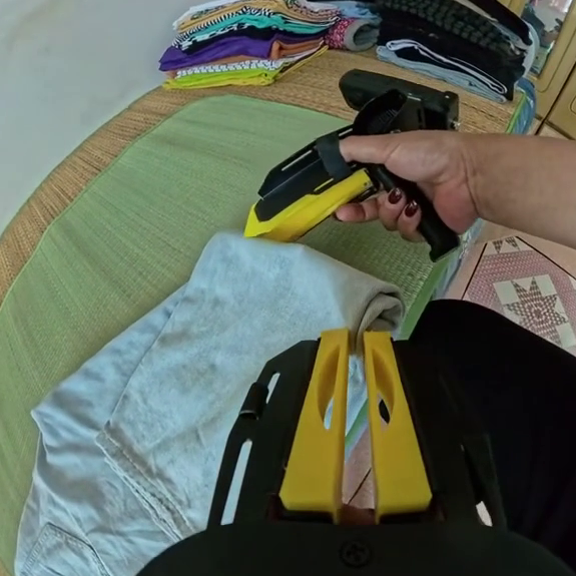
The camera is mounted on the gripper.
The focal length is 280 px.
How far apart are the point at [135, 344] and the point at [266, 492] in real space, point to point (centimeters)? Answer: about 45.7 centimeters
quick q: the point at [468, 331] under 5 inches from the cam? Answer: no
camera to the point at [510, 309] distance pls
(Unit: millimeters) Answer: about 1133 millimeters
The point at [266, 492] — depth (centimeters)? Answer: about 5.8 centimeters
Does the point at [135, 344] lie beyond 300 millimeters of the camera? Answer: yes
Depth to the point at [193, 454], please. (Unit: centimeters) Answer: about 33.8 centimeters
